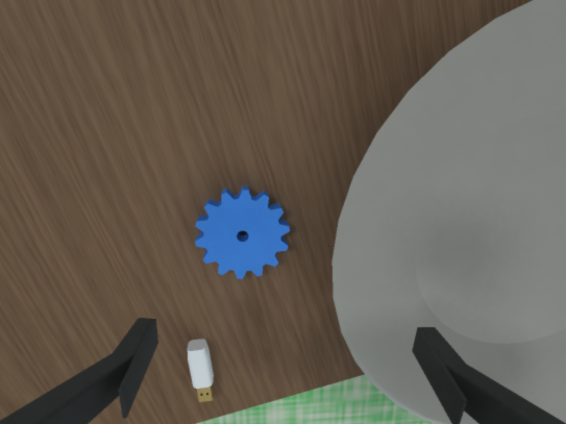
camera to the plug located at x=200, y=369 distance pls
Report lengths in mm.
196 millimetres

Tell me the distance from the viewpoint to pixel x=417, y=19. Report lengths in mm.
169 millimetres

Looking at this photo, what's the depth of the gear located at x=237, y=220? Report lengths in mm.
176 millimetres

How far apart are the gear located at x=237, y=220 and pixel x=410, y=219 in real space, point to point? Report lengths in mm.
90 millimetres

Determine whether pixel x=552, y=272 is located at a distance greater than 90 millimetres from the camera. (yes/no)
yes

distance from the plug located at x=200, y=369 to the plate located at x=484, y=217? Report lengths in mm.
177 millimetres

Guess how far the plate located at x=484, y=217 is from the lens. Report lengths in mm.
198 millimetres

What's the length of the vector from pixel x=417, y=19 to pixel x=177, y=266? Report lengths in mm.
167 millimetres

